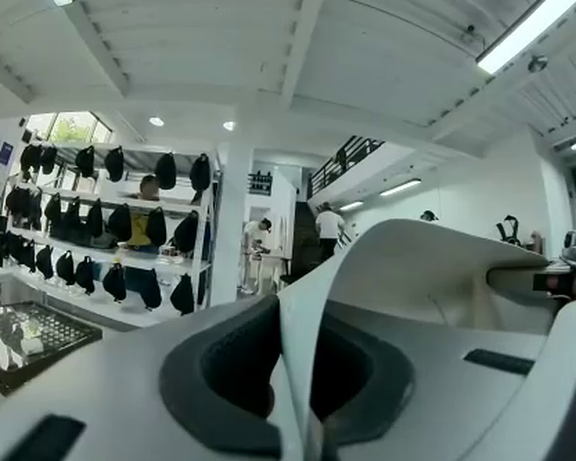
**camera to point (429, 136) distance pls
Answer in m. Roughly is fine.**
2.3 m

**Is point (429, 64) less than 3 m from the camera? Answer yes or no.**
yes

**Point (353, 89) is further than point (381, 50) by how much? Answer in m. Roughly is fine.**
0.5 m

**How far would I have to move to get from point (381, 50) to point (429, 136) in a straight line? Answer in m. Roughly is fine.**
1.5 m

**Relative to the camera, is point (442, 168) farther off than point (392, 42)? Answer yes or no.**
yes

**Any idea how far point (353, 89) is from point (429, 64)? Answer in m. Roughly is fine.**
0.8 m

